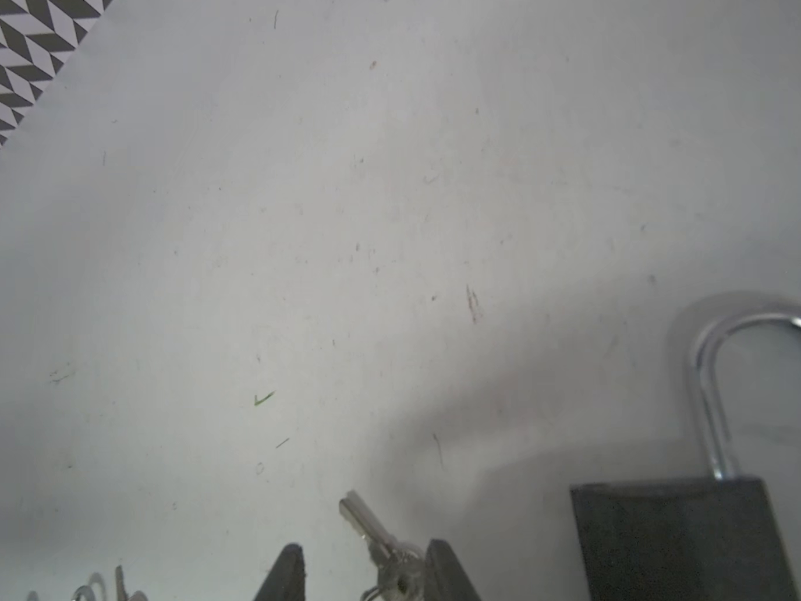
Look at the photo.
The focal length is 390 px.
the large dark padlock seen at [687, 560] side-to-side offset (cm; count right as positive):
+6.3
